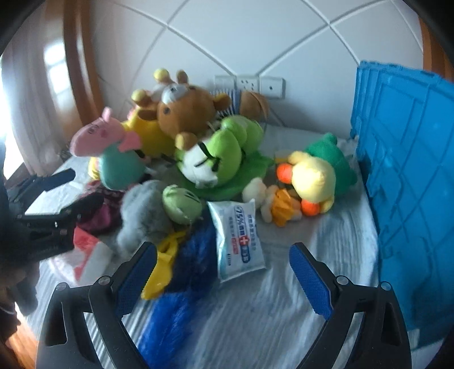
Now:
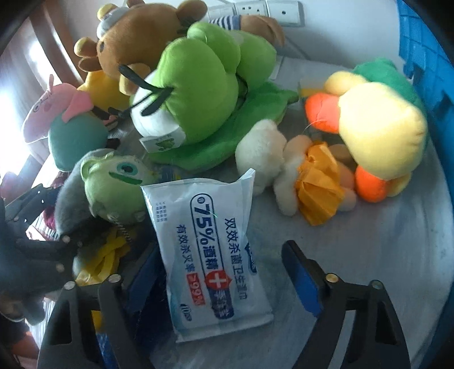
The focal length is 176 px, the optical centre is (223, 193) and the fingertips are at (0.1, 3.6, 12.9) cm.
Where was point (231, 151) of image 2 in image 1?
[239, 192]
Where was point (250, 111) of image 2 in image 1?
[247, 170]
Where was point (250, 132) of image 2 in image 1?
[250, 183]
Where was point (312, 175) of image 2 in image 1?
[278, 203]
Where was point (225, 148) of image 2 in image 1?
[236, 190]
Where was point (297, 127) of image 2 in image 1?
[271, 180]
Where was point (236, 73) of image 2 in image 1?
[241, 147]
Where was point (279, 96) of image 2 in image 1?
[263, 163]
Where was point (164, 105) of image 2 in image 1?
[213, 166]
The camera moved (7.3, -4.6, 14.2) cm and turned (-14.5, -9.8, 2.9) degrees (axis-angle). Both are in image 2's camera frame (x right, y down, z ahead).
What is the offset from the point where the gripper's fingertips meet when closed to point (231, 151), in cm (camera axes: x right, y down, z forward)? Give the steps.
In image 1: (239, 192)
Lens distortion: small
Corrected for the turn = (239, 192) rotated by (14.5, 9.8, -2.9) degrees = (270, 144)
Shift in x = 270 - 231 = 39 px
Pixels from centre = 270 - 223 = 47 px
Depth = (focal length × move right - pixels from centre × move ahead) / shift = (176 × 7.3 - 47 × 14.2) / 39 = (1284.8 - 667.4) / 39 = 617.4 / 39 = 15.8 cm
Right of the camera = (x - centre x) × depth / focal length = (231 - 223) × 15.8 / 176 = 0.7 cm
Down from the camera = (y - centre y) × depth / focal length = (151 - 193) × 15.8 / 176 = -3.8 cm
Offset = (right, down, depth) - fingertips = (0.7, -3.8, 15.8) - (0.1, 3.6, 12.9) = (0.6, -7.4, 2.9) cm
Is that point where the fingertips would close? no
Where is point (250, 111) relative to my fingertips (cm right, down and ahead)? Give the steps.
In image 1: (247, 170)
Lens distortion: small
Corrected for the turn = (247, 170) rotated by (14.5, 9.8, -2.9) degrees = (279, 118)
Shift in x = 279 - 250 = 29 px
Pixels from centre = 279 - 223 = 56 px
Depth = (focal length × move right - pixels from centre × move ahead) / shift = (176 × 7.3 - 56 × 14.2) / 29 = (1284.8 - 795.2) / 29 = 489.6 / 29 = 16.9 cm
Right of the camera ≈ 2.8 cm
Down from the camera ≈ -8.7 cm
Offset = (right, down, depth) - fingertips = (2.8, -8.7, 16.9) - (0.1, 3.6, 12.9) = (2.7, -12.3, 4.0) cm
Is that point where the fingertips would close? no
